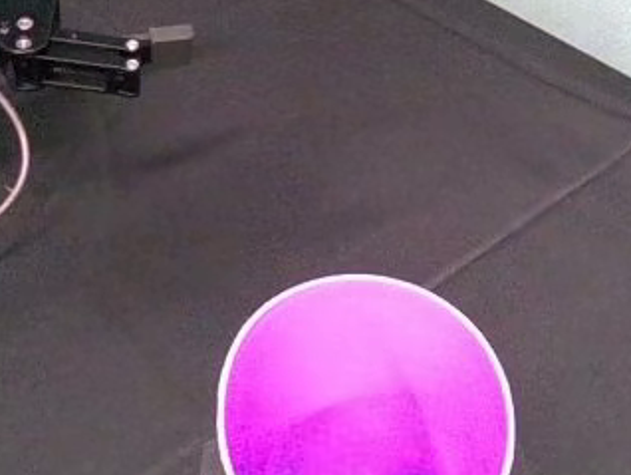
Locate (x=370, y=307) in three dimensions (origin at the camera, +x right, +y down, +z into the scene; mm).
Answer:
(12, 16, 178)

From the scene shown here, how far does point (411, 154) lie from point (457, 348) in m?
0.279

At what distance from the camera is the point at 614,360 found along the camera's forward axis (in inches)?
13.53

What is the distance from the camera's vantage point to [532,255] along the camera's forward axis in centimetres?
38.8

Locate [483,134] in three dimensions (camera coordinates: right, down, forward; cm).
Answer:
(9.8, -6.1, 45.7)

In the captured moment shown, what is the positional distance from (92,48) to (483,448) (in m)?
0.228

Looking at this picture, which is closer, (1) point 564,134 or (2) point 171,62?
(2) point 171,62

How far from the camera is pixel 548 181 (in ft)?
1.403

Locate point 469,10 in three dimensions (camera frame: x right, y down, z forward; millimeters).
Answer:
(111, -163, 558)

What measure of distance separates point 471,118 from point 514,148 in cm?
3.4

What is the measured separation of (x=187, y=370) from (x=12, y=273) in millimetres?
104

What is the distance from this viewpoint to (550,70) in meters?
0.505

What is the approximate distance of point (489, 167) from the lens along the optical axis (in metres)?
0.435

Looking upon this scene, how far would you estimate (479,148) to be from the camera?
44.8cm

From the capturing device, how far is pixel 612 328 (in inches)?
14.03

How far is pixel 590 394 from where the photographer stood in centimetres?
33.2

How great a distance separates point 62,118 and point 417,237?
22.0 cm

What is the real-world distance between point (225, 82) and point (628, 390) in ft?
0.960

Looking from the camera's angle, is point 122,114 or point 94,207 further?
point 122,114

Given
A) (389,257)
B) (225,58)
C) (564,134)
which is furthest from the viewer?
(225,58)

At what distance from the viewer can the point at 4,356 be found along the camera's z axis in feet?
1.103

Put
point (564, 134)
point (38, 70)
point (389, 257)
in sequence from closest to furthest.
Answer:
point (38, 70)
point (389, 257)
point (564, 134)

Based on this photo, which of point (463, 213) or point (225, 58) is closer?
point (463, 213)
